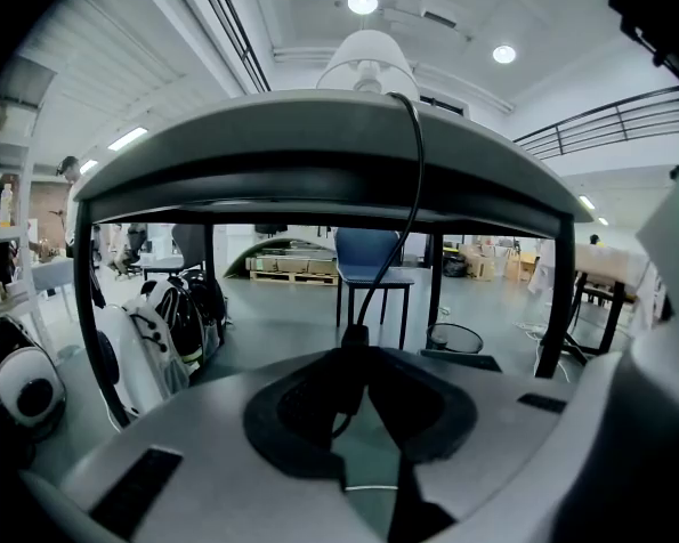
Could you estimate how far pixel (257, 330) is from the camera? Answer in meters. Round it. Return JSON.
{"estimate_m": 1.1}
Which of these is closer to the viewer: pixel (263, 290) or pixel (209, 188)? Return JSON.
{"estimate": "pixel (209, 188)"}
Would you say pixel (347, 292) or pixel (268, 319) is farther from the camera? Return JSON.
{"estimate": "pixel (347, 292)"}
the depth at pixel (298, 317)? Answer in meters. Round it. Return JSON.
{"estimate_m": 1.3}
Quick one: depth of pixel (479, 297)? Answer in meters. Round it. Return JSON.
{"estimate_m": 1.9}
